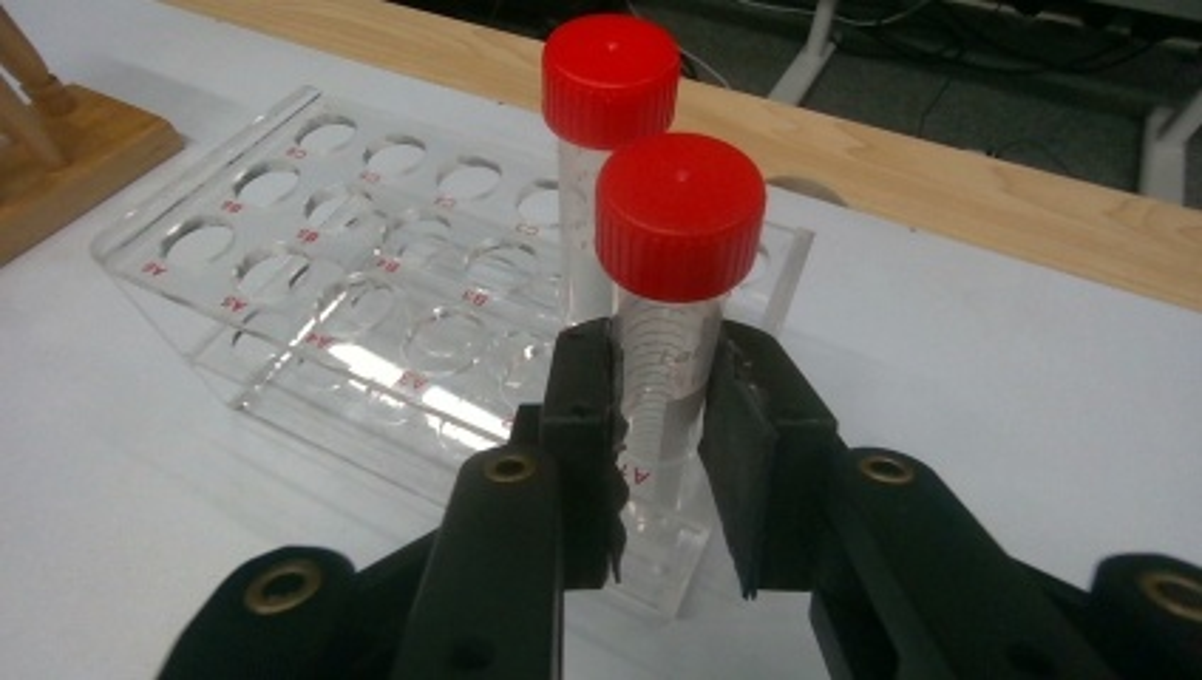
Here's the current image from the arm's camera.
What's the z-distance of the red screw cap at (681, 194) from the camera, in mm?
62
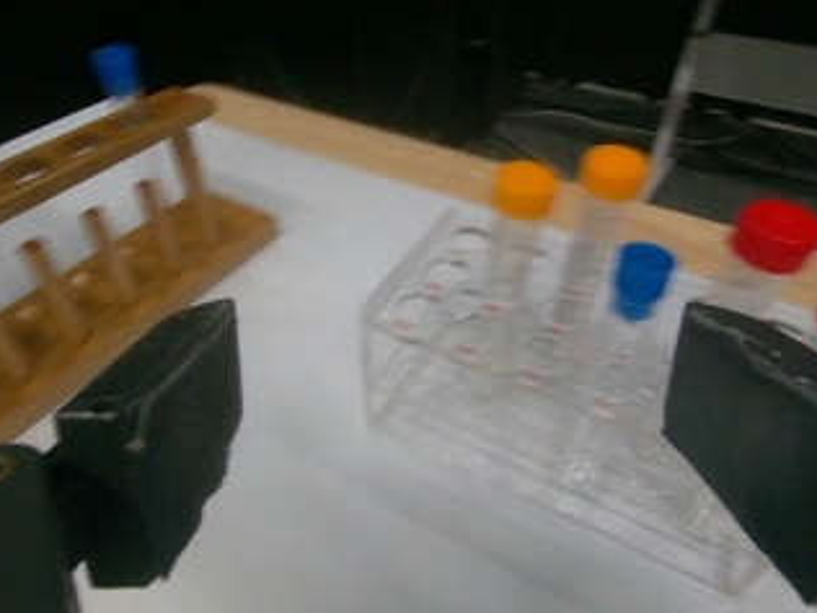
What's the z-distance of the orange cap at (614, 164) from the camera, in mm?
188
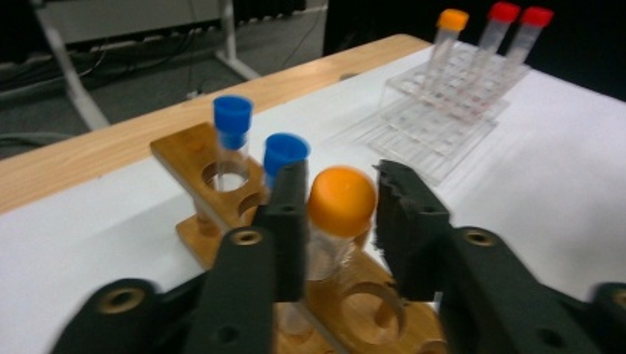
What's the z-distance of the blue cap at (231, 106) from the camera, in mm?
134
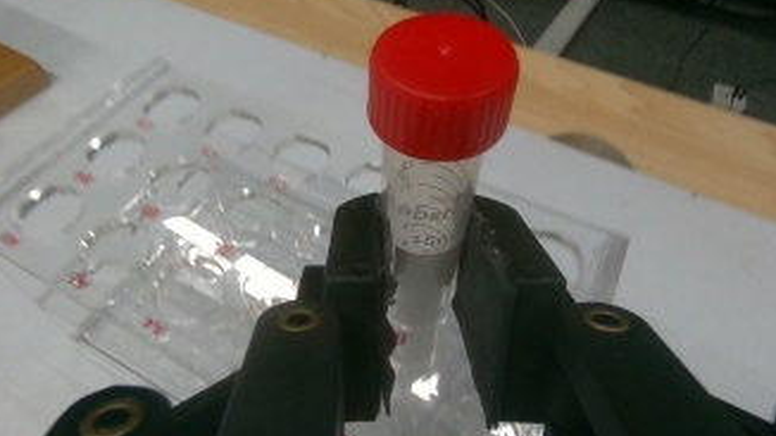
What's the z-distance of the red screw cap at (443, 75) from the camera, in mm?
57
